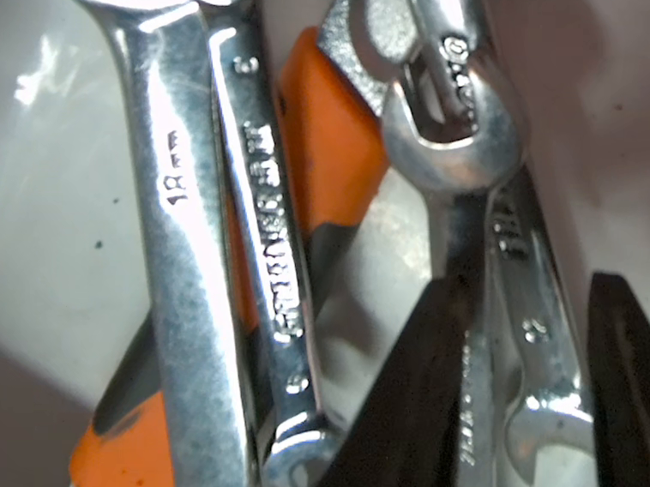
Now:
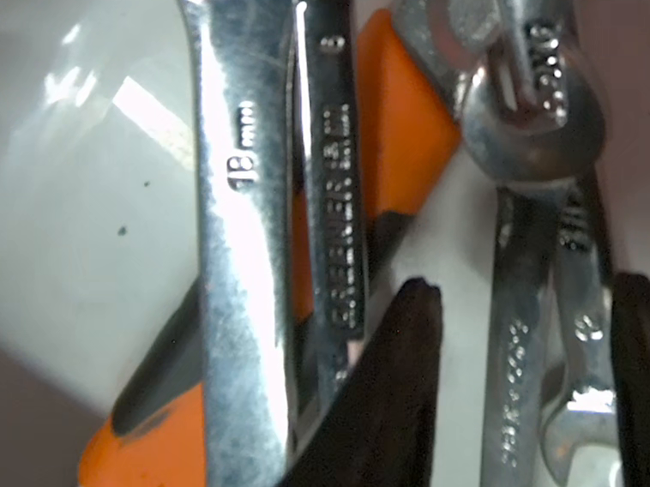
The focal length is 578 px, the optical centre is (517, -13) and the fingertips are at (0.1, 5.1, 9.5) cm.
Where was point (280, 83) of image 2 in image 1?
[204, 107]
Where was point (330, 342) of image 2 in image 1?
[280, 349]
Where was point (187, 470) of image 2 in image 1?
[159, 467]
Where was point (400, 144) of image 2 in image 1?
[331, 158]
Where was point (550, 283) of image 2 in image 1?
[495, 288]
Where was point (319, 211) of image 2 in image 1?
[253, 226]
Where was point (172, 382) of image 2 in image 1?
[141, 387]
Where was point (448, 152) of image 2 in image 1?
[383, 163]
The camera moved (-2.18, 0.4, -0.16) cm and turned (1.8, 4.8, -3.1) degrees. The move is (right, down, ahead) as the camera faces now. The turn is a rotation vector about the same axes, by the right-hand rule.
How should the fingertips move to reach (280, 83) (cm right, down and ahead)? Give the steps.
Same point in image 1: (204, 107)
Lens distortion: small
With the camera's turn undone = (204, 107) rotated by (-1.8, -4.8, 3.1) degrees = (129, 113)
Parallax in x = 129 - 280 = -151 px
Pixels from centre = 129 - 517 = -388 px
Depth = (focal length · move right - pixels from centre · move ahead) / parallax = (578 · (-2.18) - (-388) · (-0.16)) / (-151) = (-1260.04 - 62.08) / (-151) = -1322.12 / (-151) = 8.8 cm
Right of the camera = (x - centre x) · depth / focal length = (280 - 517) · 8.8 / 578 = -3.6 cm
Down from the camera = (y - centre y) · depth / focal length = (83 - (-13)) · 8.8 / 578 = 1.5 cm
Offset = (right, down, depth) - fingertips = (-3.6, 1.5, 8.8) - (0.1, 5.1, 9.5) = (-3.7, -3.6, -0.7) cm
Would closing now pinch that exact spot? no
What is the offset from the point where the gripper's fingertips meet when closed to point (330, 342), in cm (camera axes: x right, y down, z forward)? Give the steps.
Same point in image 1: (280, 349)
Lens distortion: small
With the camera's turn undone = (280, 349) rotated by (-1.8, -4.8, 3.1) degrees = (194, 375)
Parallax in x = 194 - 330 = -136 px
Pixels from centre = 194 - 517 = -323 px
Depth = (focal length · move right - pixels from centre · move ahead) / parallax = (578 · (-2.18) - (-323) · (-0.16)) / (-136) = (-1260.04 - 51.68) / (-136) = -1311.72 / (-136) = 9.6 cm
Right of the camera ≈ -3.1 cm
Down from the camera ≈ 5.5 cm
Offset = (right, down, depth) - fingertips = (-3.1, 5.5, 9.6) - (0.1, 5.1, 9.5) = (-3.2, 0.4, 0.1) cm
Would closing now pinch that exact spot? maybe
